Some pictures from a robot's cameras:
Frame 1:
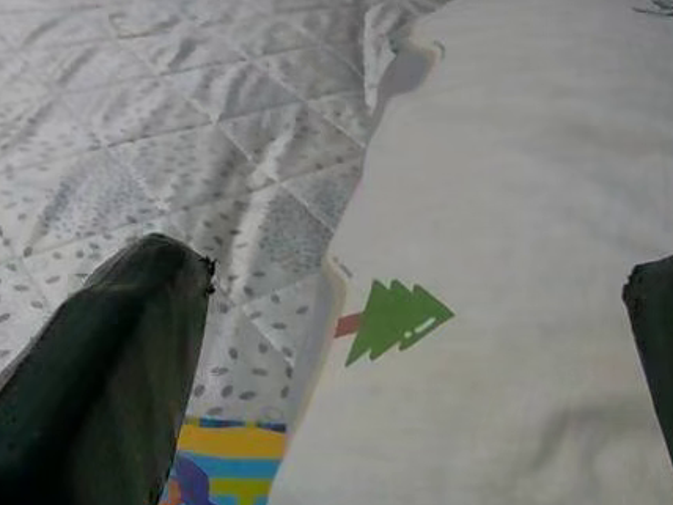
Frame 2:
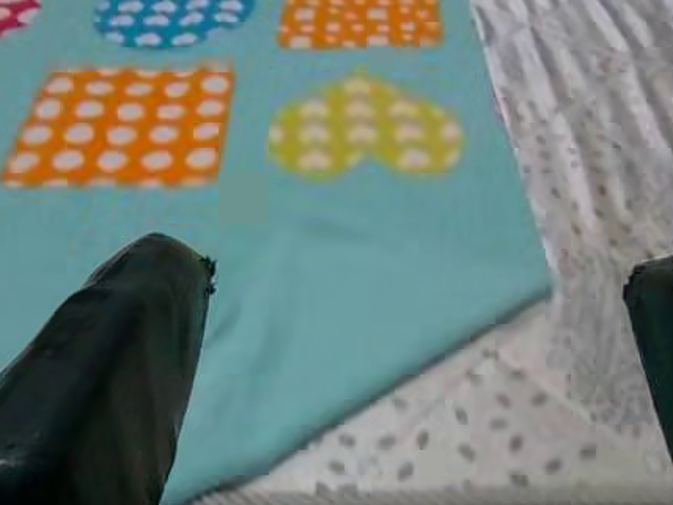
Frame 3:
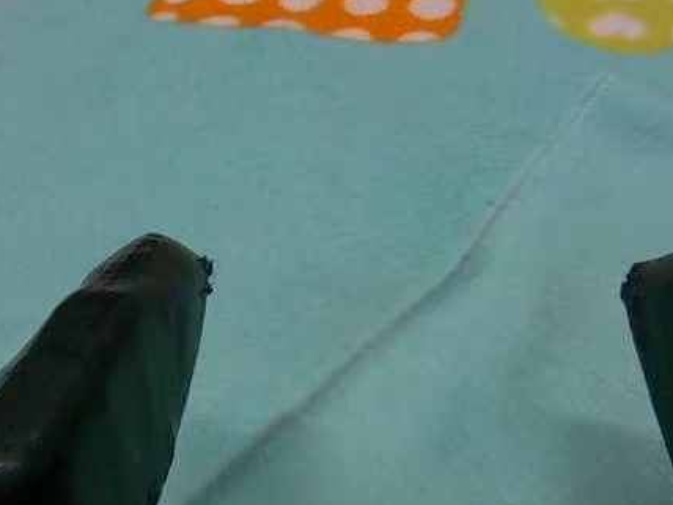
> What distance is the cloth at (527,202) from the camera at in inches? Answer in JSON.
{"value_in": 7.0}
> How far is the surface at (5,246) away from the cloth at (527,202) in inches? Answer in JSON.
{"value_in": 5.9}
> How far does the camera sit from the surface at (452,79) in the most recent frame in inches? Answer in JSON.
{"value_in": 8.6}
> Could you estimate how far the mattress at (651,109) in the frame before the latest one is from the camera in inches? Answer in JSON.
{"value_in": 17.7}
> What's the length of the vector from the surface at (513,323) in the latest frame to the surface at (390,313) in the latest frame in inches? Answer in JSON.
{"value_in": 1.2}
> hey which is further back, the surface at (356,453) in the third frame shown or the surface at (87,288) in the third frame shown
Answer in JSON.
{"value": "surface at (356,453) in the third frame shown"}
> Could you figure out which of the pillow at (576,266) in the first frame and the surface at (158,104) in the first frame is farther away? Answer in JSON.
{"value": "surface at (158,104) in the first frame"}
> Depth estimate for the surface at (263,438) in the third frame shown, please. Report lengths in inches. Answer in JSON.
{"value_in": 5.6}
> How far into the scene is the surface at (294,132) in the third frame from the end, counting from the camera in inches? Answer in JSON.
{"value_in": 22.3}
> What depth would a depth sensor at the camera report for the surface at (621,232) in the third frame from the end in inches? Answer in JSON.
{"value_in": 9.0}
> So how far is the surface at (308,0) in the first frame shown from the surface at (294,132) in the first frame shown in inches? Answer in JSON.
{"value_in": 12.3}
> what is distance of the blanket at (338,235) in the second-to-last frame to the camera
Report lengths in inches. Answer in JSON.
{"value_in": 14.2}
